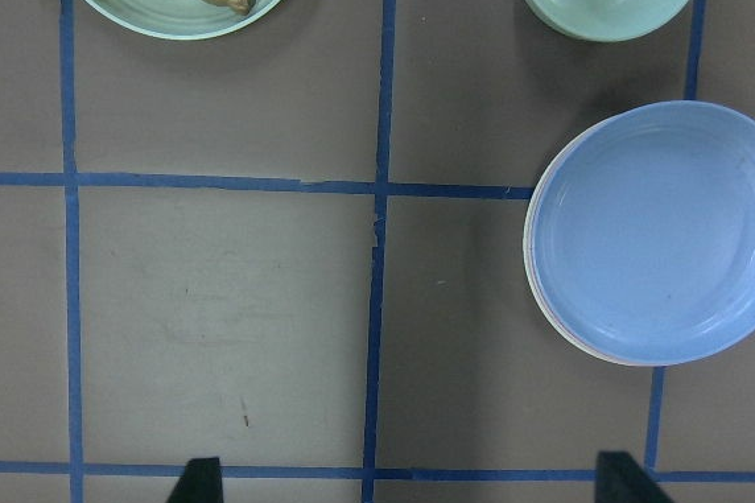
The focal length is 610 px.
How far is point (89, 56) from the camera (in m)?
0.47
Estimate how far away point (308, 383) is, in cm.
50.6
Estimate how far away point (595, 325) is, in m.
0.49
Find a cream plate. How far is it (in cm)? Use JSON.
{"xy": [173, 16], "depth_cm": 45.5}
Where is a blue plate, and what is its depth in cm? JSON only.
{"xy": [651, 246], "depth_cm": 49.3}
